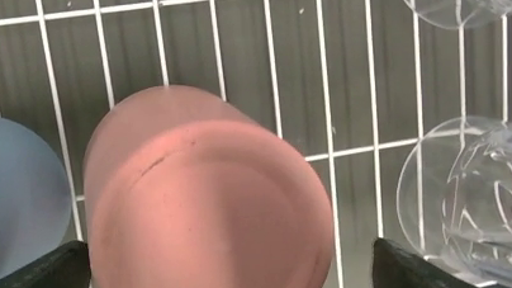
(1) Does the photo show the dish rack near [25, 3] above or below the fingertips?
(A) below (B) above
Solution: B
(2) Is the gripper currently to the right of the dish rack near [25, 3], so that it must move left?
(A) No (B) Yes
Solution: B
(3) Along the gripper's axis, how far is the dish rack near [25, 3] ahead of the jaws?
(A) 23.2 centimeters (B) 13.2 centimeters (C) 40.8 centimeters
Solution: B
